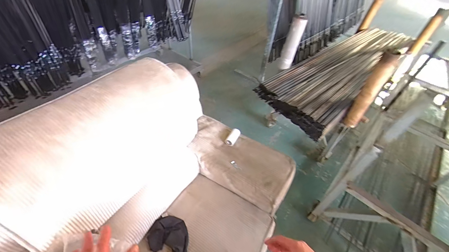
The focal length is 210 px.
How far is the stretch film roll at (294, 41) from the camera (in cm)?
154.9
